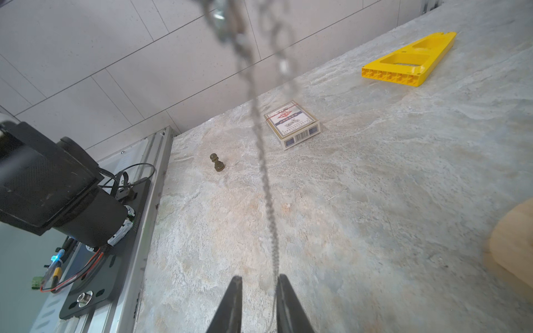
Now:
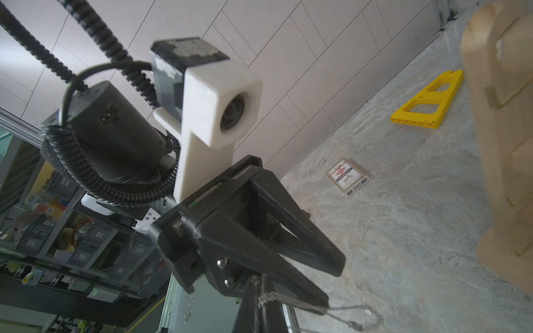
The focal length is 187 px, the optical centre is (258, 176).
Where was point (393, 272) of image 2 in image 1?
[330, 266]
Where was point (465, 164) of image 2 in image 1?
[456, 127]
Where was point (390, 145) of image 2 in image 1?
[355, 98]
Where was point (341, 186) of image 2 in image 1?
[280, 131]
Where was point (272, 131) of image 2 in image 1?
[209, 48]
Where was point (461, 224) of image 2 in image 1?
[452, 202]
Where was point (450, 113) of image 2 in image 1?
[437, 73]
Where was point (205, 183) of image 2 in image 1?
out of view
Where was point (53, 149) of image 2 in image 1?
moved
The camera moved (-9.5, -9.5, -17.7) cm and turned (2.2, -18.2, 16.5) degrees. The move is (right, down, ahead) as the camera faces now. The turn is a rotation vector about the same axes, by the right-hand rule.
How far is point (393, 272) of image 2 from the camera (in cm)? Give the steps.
Same point in image 1: (330, 266)
Lens distortion: small, but non-square pixels can throw off triangulation
Depth by eye ≈ 30.5 cm
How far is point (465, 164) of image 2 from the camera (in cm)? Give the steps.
Same point in image 1: (456, 127)
Lens distortion: small
Corrected for the turn = (456, 127) rotated by (-2.2, 18.2, -16.5) degrees = (604, 15)
Shift in y = 15 - 164 = -149 px
Pixels from centre = 15 - 176 = -161 px
Depth = (focal length · move down - pixels from centre · move ahead) / shift = (187 · (-9.5) - (-161) · (-17.7)) / (-149) = (-1776.5 - 2849.7) / (-149) = -4626.2 / (-149) = 31.0 cm
